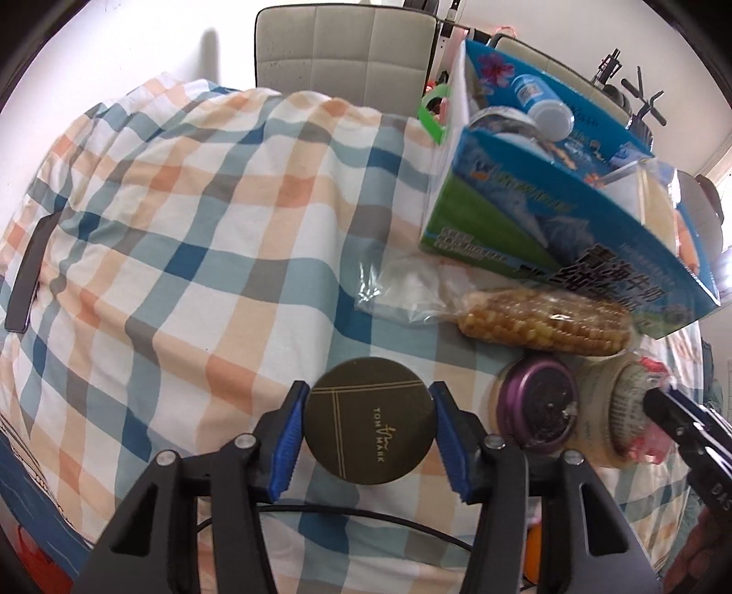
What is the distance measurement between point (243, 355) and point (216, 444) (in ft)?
0.195

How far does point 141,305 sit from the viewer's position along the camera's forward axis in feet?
0.514

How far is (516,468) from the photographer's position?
2.27 inches

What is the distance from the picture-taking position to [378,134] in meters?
0.241

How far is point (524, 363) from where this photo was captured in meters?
0.171

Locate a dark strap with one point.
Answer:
(25, 279)

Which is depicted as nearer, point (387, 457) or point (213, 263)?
point (387, 457)

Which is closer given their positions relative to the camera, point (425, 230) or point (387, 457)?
point (387, 457)

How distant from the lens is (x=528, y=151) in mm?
109

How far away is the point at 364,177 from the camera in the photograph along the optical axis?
21.7cm

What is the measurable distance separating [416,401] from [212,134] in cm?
31.0

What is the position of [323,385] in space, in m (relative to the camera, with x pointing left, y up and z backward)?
(0.016, -0.029, -0.101)

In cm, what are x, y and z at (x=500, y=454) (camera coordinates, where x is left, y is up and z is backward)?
(-3.7, -4.1, -6.4)

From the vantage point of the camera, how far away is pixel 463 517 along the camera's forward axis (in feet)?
0.458

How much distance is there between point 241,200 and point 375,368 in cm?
17.5

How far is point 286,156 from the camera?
206 millimetres

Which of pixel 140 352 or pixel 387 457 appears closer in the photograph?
pixel 387 457

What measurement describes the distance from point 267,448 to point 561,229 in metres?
0.197

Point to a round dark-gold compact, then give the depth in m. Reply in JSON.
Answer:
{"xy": [369, 421], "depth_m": 0.097}
